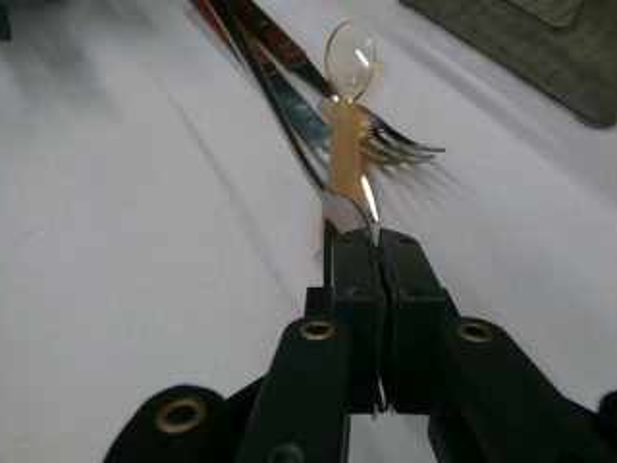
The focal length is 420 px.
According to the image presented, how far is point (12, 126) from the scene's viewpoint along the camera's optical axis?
9.00 inches

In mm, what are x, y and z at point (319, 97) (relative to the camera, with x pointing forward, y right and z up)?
(212, 6, 68)

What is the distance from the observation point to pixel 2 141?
0.223 metres

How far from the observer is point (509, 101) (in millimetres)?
200

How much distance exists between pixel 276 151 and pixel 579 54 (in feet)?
0.456

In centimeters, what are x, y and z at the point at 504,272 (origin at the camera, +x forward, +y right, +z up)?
(15.4, 7.4, -1.6)

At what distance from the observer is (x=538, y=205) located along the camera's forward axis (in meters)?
0.167

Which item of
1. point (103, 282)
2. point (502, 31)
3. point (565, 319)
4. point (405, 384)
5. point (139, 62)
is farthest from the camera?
point (139, 62)

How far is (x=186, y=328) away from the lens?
0.509 feet

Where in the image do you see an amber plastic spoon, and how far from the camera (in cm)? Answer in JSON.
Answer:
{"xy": [349, 116], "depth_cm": 18.6}

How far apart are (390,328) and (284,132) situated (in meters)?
0.144

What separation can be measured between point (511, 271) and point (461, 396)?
110 mm

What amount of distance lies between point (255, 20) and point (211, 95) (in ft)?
0.182

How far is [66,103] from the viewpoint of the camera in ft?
0.769

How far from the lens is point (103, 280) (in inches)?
6.72

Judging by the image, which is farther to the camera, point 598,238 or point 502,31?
point 502,31

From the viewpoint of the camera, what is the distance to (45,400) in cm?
14.7

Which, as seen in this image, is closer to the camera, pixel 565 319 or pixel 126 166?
pixel 565 319
